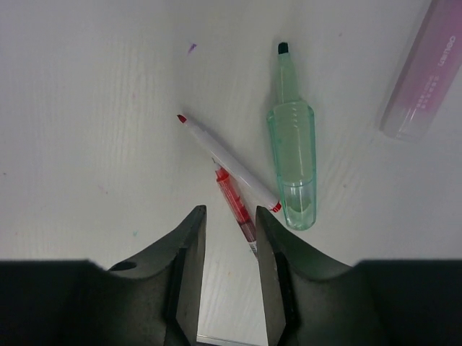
Suppose someone exchanges the positions of the pale pink pen seen at 434,61 and the red pen seen at 229,190; where would the pale pink pen seen at 434,61 sit relative to the red pen seen at 229,190 in the photo, right or left?
(A) right
(B) left
B
Seen from the reverse side of a transparent slide of this photo, which side of the red pen seen at 229,190 is the pale pink pen seen at 434,61 on: left or right?
(A) right
(B) left
B
If the photo were a map with north at the top, would the pale pink pen seen at 434,61 be south of the red pen seen at 229,190?
(A) no
(B) yes
A
